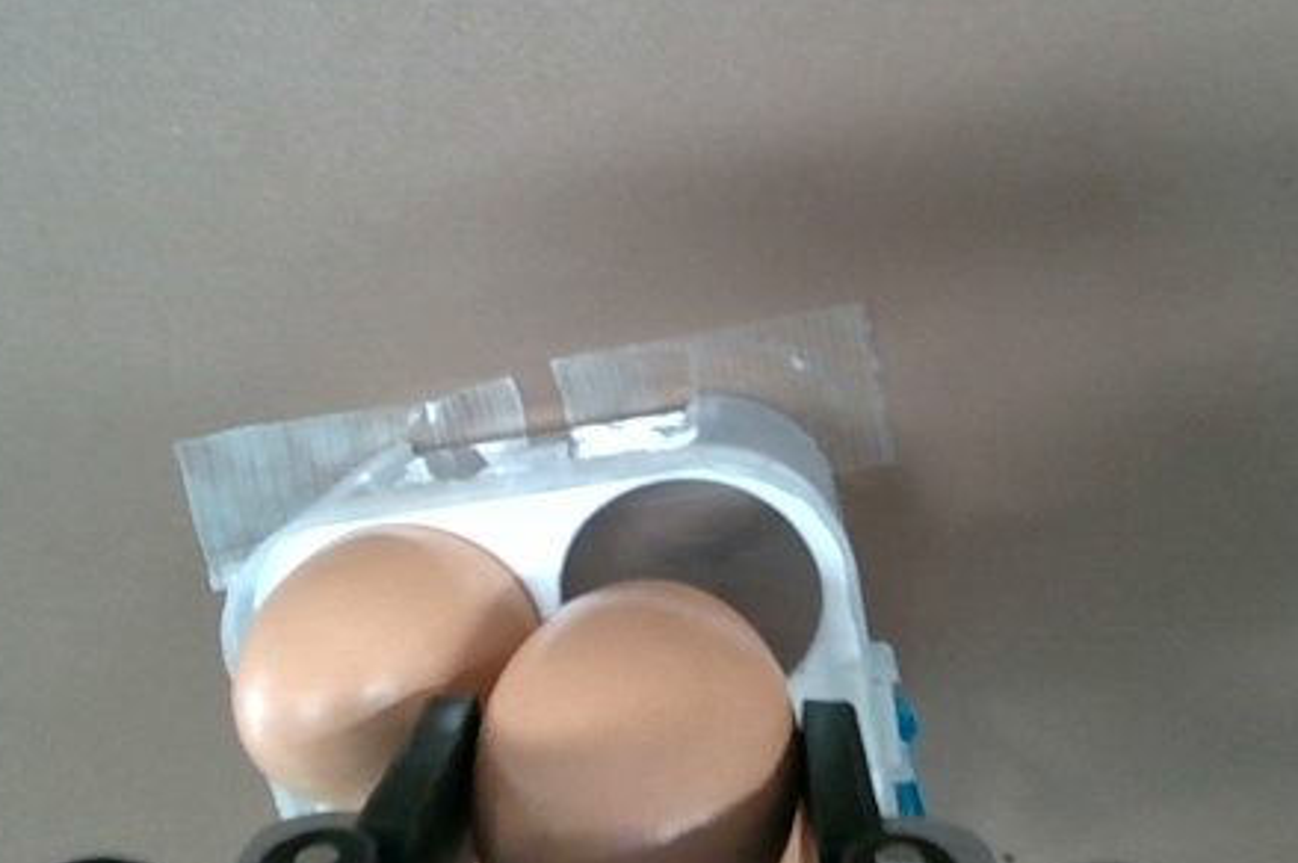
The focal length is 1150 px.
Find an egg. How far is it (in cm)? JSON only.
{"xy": [637, 758], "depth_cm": 13.1}
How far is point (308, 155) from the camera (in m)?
0.199
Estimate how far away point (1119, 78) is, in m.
0.187
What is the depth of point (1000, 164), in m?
0.192
